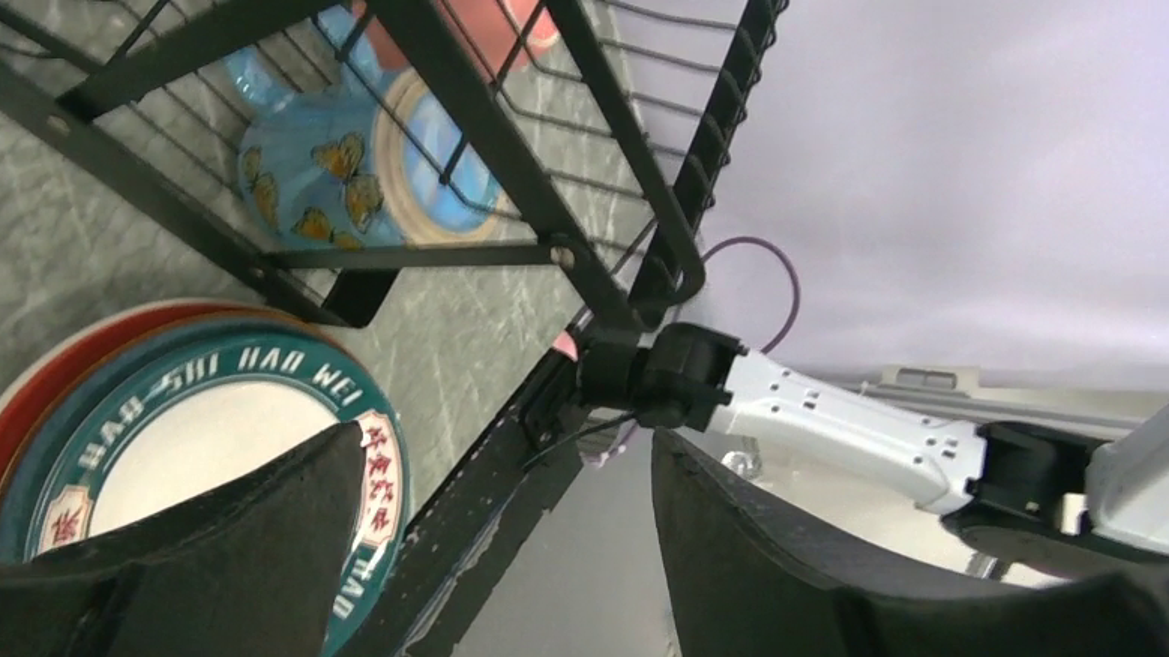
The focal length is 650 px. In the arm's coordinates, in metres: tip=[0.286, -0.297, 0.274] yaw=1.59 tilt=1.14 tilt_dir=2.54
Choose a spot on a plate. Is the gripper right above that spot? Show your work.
Plate: at (239, 396)
Where the gripper would land: (132, 384)
Offset right in the image ~ 0.055 m
Offset up in the image ~ -0.010 m
Image right, in the arm's axes = (cos(yaw), sin(yaw)) = (cos(1.59), sin(1.59)) = (-0.019, 1.000)
Image up, in the arm's axes = (-sin(yaw), cos(yaw)) = (-1.000, -0.019)
Move = offset right * image right + offset up * image up = 0.055 * (-0.019, 1.000) + (-0.010) * (-1.000, -0.019) = (0.009, 0.055) m
Goal = tip + move = (0.286, -0.297) + (0.009, 0.055) = (0.295, -0.242) m
Length of the move = sqrt(0.009**2 + 0.055**2) = 0.056 m
Lined up (within 0.02 m)? 0.056 >= 0.02, so no
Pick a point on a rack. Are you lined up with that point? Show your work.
Rack: at (101, 71)
Where the gripper would land: (132, 384)
Offset right in the image ~ -0.032 m
Offset up in the image ~ 0.110 m
Image right, in the arm's axes = (cos(yaw), sin(yaw)) = (cos(1.59), sin(1.59)) = (-0.019, 1.000)
Image up, in the arm's axes = (-sin(yaw), cos(yaw)) = (-1.000, -0.019)
Move = offset right * image right + offset up * image up = -0.032 * (-0.019, 1.000) + 0.110 * (-1.000, -0.019) = (-0.109, -0.034) m
Goal = tip + move = (0.286, -0.297) + (-0.109, -0.034) = (0.177, -0.331) m
Length of the move = sqrt((-0.109)**2 + (-0.034)**2) = 0.114 m
Lined up (within 0.02 m)? 0.114 >= 0.02, so no
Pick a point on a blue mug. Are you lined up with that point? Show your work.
Blue mug: at (339, 186)
Where the gripper would land: (132, 384)
Offset right in the image ~ 0.061 m
Offset up in the image ~ 0.088 m
Image right, in the arm's axes = (cos(yaw), sin(yaw)) = (cos(1.59), sin(1.59)) = (-0.019, 1.000)
Image up, in the arm's axes = (-sin(yaw), cos(yaw)) = (-1.000, -0.019)
Move = offset right * image right + offset up * image up = 0.061 * (-0.019, 1.000) + 0.088 * (-1.000, -0.019) = (-0.089, 0.059) m
Goal = tip + move = (0.286, -0.297) + (-0.089, 0.059) = (0.197, -0.238) m
Length of the move = sqrt((-0.089)**2 + 0.059**2) = 0.107 m
Lined up (within 0.02 m)? 0.107 >= 0.02, so no
